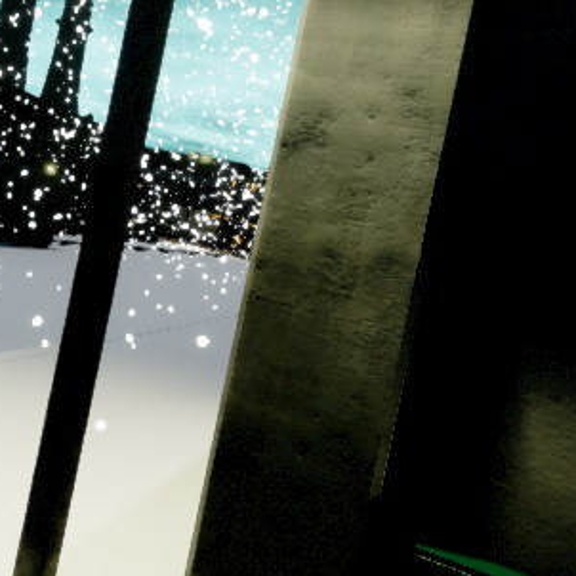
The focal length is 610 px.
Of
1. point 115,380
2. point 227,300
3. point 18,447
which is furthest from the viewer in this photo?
point 227,300

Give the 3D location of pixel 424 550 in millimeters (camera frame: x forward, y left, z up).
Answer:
(3535, -690, -1362)

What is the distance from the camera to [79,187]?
4629 centimetres

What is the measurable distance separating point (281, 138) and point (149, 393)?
6.76 m

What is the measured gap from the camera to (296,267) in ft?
11.9

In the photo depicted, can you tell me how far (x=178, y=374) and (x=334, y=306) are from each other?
797cm

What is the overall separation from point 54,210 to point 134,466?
2654 cm

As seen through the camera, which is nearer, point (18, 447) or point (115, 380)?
point (18, 447)

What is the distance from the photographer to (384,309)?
3506 millimetres

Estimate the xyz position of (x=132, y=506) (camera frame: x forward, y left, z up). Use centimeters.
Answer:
(586, 150, -204)

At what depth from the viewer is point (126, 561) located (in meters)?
4.97

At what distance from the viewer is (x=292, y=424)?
3.65 m

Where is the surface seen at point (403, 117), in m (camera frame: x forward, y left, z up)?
(3.45, -0.63, 0.97)

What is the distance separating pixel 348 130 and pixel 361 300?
971mm

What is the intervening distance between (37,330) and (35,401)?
5379mm

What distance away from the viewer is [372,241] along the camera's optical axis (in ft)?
11.5

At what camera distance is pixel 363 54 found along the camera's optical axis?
11.4 feet

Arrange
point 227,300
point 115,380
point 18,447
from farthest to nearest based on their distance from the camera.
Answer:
point 227,300 → point 115,380 → point 18,447

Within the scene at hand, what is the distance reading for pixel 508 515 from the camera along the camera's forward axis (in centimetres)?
360

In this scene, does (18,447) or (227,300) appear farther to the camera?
(227,300)

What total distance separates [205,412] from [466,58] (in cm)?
703

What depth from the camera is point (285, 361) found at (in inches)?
144
